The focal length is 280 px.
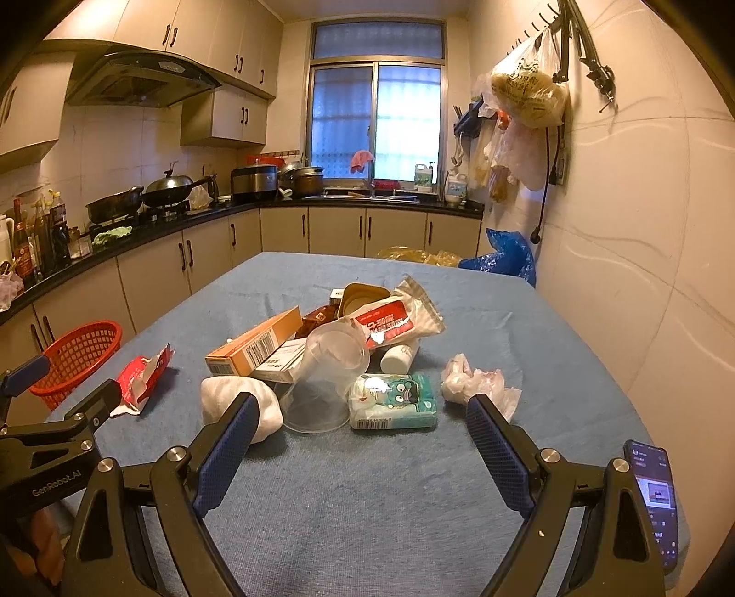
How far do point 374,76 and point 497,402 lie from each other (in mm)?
2497

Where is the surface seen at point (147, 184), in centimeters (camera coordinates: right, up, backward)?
(-129.3, 79.6, -119.4)

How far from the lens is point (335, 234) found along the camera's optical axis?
1712mm

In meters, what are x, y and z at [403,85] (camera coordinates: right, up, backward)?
(0.340, 1.886, -1.704)

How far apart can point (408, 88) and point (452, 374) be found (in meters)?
2.42

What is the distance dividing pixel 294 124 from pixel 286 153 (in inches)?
10.44

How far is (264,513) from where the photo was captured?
0.15m

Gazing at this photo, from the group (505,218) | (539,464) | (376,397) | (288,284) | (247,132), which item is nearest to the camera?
(539,464)

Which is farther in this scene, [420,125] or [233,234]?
[420,125]

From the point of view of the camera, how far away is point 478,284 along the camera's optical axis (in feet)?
1.91

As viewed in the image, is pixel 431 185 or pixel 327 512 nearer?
pixel 327 512

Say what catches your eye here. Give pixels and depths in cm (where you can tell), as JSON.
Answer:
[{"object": "clear plastic cup", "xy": [329, 374]}, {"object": "orange box", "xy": [255, 347], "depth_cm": 23.9}, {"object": "green tissue pack", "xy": [393, 402], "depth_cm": 23.7}]

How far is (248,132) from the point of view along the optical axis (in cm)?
168.1

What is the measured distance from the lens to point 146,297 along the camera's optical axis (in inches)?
35.12

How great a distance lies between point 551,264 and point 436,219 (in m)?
0.98

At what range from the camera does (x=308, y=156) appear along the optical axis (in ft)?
6.83

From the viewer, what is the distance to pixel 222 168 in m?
1.87

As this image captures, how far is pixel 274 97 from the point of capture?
1.75 meters
